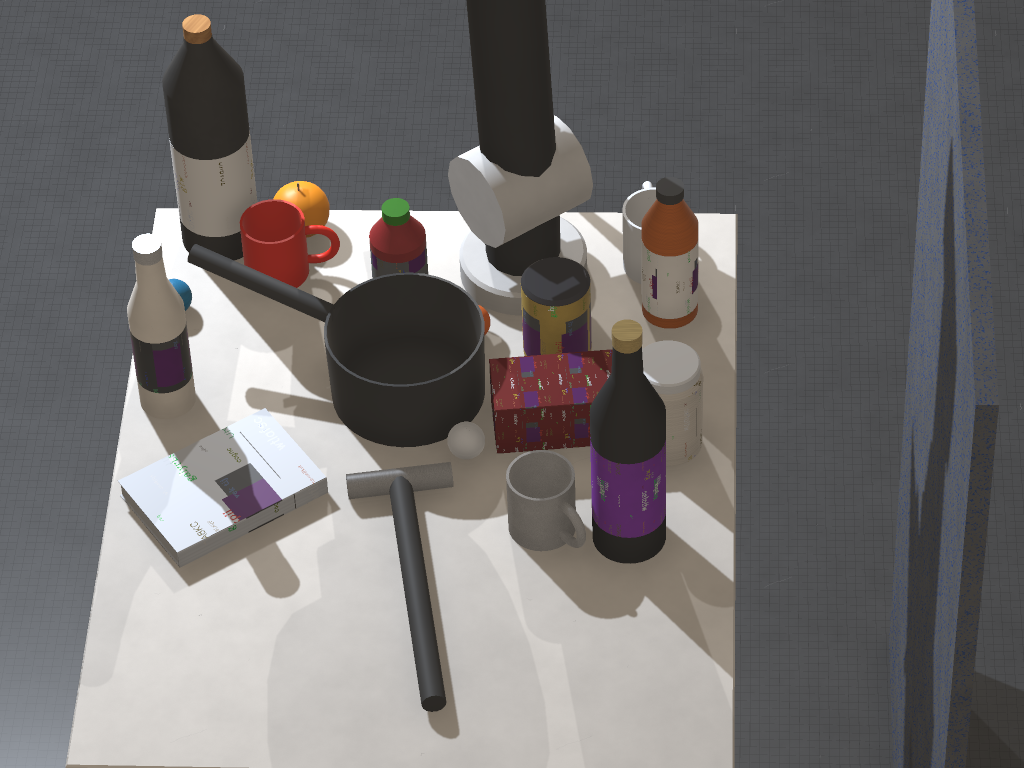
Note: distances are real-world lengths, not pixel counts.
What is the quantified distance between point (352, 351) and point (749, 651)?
0.91 metres

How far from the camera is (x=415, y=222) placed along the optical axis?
13.257ft

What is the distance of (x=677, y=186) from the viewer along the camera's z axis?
3.96 metres

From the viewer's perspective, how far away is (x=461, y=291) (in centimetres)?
398.4

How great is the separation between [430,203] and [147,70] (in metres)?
0.52

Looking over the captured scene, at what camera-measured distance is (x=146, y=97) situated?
549.4cm

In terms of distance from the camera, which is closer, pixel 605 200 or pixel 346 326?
pixel 346 326

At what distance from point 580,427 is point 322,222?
0.43 metres

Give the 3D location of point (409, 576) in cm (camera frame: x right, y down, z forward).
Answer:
(-10.4, 19.5, 379.8)

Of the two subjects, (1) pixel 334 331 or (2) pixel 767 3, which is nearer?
(1) pixel 334 331

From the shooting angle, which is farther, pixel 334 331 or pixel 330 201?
pixel 330 201

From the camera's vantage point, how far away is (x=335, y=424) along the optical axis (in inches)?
156.81

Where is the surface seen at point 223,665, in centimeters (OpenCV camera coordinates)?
(-29.0, 28.3, 375.5)

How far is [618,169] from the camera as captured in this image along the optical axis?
535.6 centimetres

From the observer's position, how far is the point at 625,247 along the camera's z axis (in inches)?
161.49

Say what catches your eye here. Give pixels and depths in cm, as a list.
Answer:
- bottle (159, 335): 390.5 cm

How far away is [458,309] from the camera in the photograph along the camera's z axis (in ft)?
13.15

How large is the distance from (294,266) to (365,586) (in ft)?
1.47
